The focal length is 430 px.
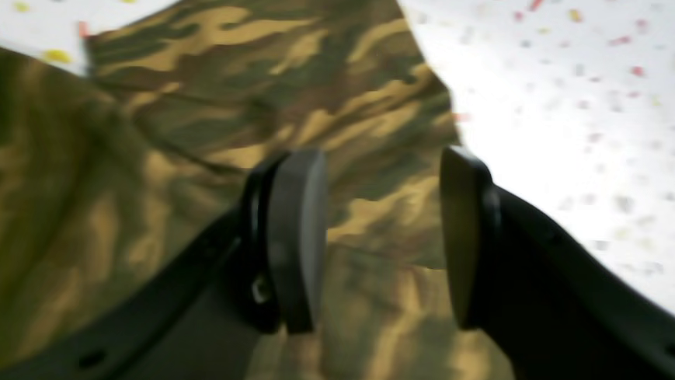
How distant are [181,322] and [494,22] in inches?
11.98

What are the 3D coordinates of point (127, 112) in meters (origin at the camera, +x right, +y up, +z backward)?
(-0.116, 0.043, -0.250)

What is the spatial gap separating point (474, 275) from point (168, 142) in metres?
0.212

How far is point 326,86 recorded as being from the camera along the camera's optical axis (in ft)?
0.901

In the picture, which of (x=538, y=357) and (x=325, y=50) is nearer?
(x=538, y=357)

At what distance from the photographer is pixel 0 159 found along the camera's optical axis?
237mm

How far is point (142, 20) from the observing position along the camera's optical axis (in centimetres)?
25.4

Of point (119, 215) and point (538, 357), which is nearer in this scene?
point (538, 357)

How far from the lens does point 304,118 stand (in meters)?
0.271

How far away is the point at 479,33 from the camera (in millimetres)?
296

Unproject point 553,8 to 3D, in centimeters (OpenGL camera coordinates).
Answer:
(16.3, 13.7, -30.5)

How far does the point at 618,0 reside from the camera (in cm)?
31.1

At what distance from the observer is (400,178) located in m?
0.283

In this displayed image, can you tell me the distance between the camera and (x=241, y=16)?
0.868 ft

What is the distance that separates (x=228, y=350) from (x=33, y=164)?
0.213 m

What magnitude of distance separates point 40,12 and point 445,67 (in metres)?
0.240

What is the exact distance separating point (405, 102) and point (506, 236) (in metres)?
0.211

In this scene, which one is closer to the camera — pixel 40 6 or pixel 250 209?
pixel 250 209

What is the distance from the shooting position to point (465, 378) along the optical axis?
0.958 feet

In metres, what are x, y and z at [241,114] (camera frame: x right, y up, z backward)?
(-0.057, 0.045, -0.263)

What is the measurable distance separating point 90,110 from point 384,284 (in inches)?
7.73
